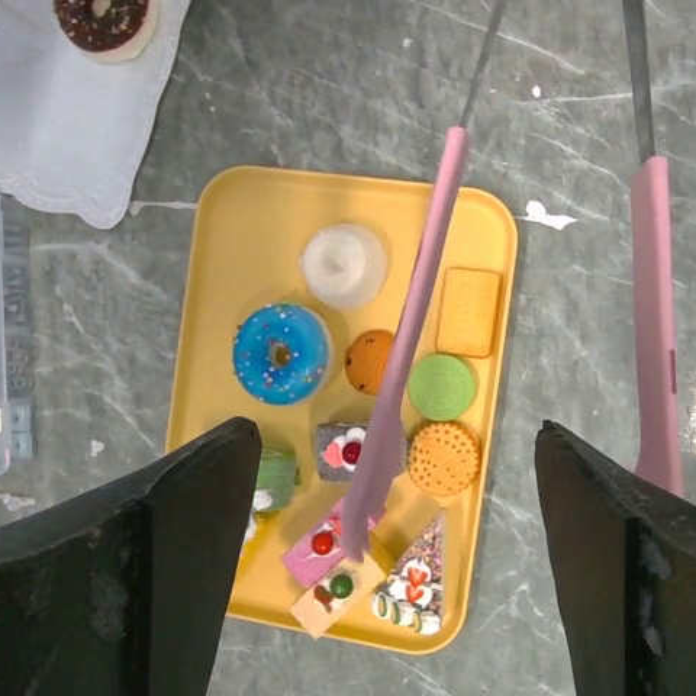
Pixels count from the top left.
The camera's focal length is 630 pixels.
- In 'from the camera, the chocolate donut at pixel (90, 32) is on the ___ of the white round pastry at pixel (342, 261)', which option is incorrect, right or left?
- Right
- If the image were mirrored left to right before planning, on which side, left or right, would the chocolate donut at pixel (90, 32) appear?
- Right
